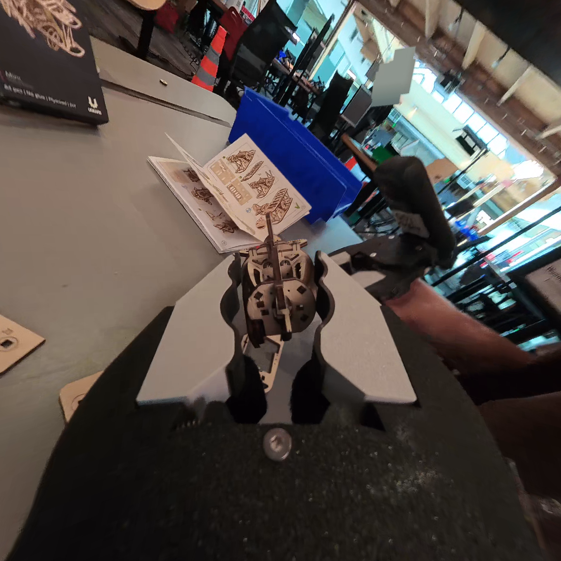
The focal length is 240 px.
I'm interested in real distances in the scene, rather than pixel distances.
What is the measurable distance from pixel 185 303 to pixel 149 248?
0.512ft

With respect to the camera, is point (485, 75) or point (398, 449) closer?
point (398, 449)

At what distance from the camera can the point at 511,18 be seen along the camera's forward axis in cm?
264.2

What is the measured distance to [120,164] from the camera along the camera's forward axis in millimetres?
267

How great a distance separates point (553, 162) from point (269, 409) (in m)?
7.36

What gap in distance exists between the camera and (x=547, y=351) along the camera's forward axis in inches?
10.90

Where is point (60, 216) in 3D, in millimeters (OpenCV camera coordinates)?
(-176, -51, 189)

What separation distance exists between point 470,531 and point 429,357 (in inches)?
1.64

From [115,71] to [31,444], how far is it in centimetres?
54.1

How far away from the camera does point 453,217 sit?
3211 mm

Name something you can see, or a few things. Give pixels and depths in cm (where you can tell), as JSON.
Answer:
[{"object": "blue bin", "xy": [288, 152], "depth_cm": 45.8}, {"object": "part-built wooden model", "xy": [279, 294], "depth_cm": 12.0}, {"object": "open instruction booklet", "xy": [230, 194]}, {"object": "black kit box", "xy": [45, 60], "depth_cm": 21.9}, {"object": "grey table", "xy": [91, 242], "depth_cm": 19.1}]

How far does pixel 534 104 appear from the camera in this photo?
4.44m

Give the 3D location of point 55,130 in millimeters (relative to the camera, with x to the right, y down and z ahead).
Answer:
(-229, -153, 240)

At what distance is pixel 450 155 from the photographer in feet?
15.95

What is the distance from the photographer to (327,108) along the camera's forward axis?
6.699 feet

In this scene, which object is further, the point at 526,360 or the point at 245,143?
the point at 245,143

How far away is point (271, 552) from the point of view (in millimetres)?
37

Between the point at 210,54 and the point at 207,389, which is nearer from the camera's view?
the point at 207,389
